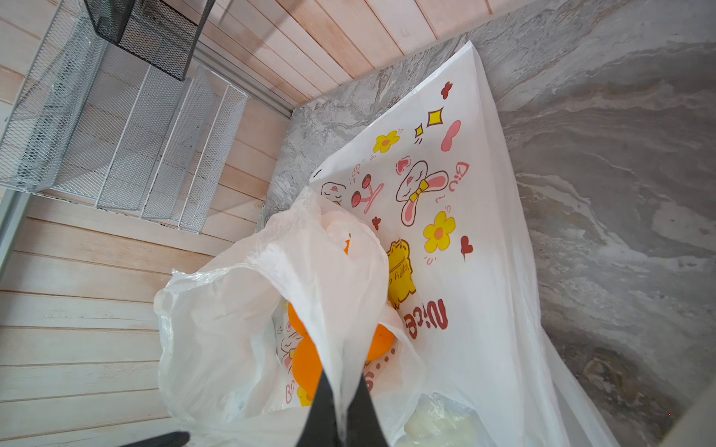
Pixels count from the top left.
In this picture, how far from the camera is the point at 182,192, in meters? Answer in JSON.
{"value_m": 0.57}
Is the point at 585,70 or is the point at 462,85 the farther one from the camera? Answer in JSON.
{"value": "point at 462,85"}
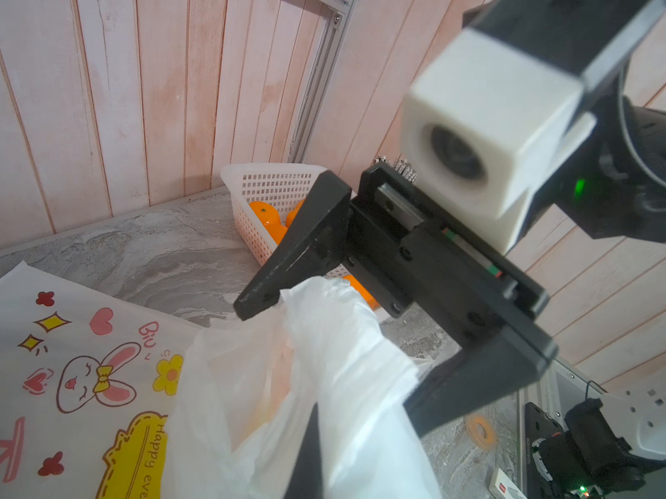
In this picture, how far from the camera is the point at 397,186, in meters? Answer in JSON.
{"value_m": 0.14}
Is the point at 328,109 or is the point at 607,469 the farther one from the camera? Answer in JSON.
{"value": "point at 328,109"}
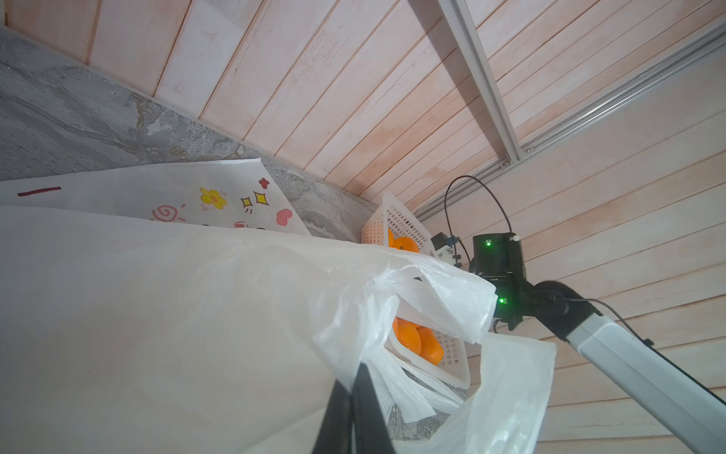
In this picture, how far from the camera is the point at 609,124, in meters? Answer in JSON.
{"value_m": 0.63}
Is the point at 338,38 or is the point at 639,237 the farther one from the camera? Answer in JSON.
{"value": "point at 639,237"}
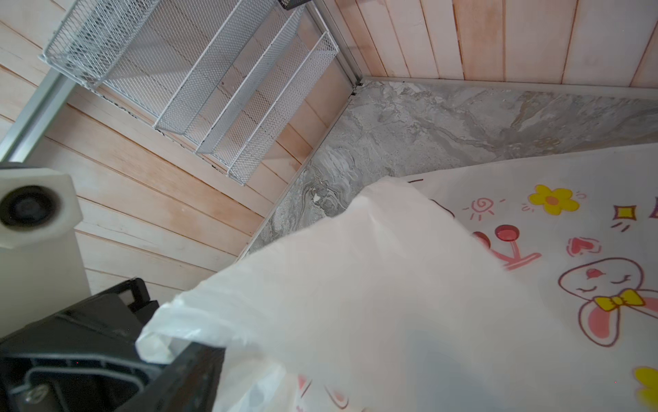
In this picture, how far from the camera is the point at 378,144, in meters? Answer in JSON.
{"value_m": 0.47}
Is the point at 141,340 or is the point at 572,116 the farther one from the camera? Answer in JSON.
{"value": "point at 572,116"}
